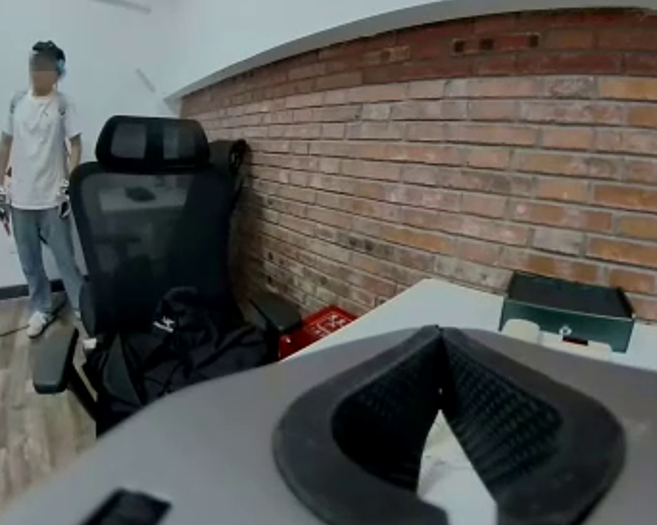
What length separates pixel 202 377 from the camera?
873 mm

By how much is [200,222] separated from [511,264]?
3.166 ft

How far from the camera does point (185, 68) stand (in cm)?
163.1

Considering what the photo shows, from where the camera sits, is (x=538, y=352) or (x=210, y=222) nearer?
(x=538, y=352)

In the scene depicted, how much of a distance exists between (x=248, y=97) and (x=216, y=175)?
0.58 meters

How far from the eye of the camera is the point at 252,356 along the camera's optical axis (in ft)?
3.08

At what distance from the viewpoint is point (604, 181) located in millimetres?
388

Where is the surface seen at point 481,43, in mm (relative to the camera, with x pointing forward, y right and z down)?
(495, 334, -523)

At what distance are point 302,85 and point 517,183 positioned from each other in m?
0.89

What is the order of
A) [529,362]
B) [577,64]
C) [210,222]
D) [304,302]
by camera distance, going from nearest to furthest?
[529,362]
[577,64]
[210,222]
[304,302]

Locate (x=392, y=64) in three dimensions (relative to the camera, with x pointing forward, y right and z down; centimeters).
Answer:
(70.0, 15.1, -56.5)

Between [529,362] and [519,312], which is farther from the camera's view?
[519,312]

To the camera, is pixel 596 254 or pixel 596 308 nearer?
pixel 596 308

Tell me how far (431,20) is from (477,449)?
0.81 m

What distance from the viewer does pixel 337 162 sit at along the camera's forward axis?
0.95m

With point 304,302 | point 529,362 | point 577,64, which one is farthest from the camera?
point 304,302

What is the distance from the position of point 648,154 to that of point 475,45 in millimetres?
489

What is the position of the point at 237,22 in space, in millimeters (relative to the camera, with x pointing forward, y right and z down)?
(1074, -498, -1008)

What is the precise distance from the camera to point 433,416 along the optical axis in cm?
10.9

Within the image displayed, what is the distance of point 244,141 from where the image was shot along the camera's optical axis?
4.520ft

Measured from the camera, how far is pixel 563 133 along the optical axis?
422 millimetres

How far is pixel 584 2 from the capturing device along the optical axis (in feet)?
0.85

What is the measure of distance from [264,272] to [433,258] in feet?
3.06
